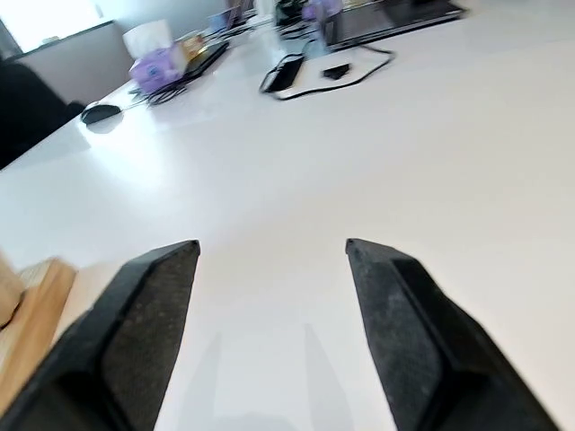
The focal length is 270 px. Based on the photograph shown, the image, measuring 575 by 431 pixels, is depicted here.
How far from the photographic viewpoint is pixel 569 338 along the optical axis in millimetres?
116

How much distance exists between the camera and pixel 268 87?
18.17 inches

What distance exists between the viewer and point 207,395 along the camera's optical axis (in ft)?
0.466

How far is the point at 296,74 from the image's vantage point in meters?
0.467

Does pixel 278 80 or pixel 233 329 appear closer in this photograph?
pixel 233 329

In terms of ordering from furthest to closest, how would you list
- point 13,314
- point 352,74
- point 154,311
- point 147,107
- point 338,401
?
point 147,107 → point 352,74 → point 13,314 → point 338,401 → point 154,311

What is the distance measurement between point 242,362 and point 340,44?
54.6 centimetres

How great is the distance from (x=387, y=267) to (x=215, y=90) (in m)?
0.600

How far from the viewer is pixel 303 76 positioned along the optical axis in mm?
453

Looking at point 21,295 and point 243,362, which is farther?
point 21,295

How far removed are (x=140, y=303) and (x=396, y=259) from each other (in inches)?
2.52

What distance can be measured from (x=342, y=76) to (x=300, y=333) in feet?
1.273

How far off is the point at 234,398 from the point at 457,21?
61.1 cm

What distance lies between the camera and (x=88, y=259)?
0.854 ft

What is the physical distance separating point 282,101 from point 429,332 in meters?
0.417

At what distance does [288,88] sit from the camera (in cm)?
43.4

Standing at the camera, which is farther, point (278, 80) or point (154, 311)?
point (278, 80)

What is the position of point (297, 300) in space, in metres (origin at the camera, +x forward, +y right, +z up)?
(0.167, 0.009, -0.043)

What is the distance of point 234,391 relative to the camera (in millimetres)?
141

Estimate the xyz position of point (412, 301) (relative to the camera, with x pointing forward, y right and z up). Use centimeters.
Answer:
(6.1, 2.9, -1.6)

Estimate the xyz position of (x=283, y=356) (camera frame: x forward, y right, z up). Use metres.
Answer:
(0.146, 0.000, -0.067)

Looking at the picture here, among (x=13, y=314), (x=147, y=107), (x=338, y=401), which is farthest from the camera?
(x=147, y=107)

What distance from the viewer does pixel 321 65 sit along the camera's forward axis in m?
0.468
